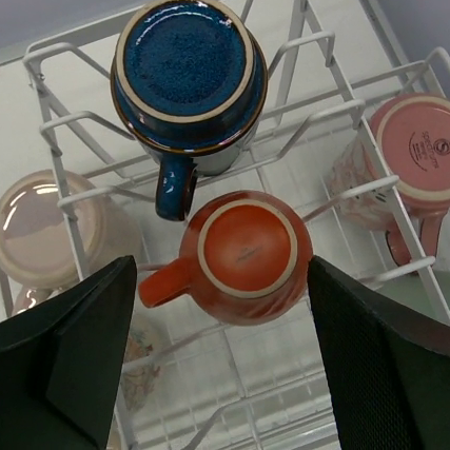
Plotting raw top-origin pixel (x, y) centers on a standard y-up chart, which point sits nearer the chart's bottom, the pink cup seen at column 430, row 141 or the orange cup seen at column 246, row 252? the pink cup
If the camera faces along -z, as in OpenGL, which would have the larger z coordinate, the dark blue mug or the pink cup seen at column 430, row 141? the dark blue mug
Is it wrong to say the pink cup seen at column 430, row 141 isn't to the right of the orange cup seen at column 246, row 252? yes
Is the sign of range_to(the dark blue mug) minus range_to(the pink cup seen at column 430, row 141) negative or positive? negative
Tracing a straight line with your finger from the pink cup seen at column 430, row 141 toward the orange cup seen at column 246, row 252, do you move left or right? left
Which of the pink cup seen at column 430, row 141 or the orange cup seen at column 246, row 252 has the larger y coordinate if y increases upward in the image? the pink cup
